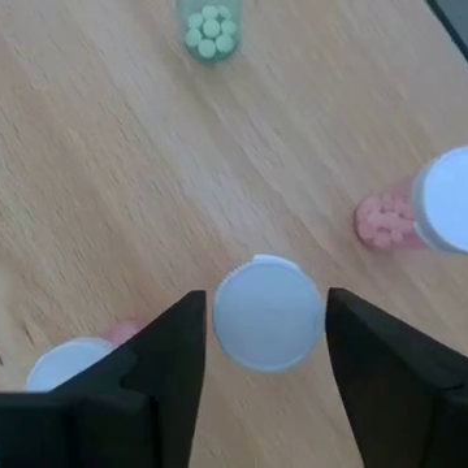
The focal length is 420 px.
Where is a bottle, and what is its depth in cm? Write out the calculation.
Location: (217, 26)
Endpoints: (182, 31), (239, 31)
Span in the image = 239 - 182 = 57 px
True span ≈ 2.2 cm
Distance = focal length * true span / span in the image = 420 * 2.2 / 57 = 16.2 cm
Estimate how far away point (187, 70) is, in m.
0.163
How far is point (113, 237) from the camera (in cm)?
15.9
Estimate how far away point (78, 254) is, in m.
0.159
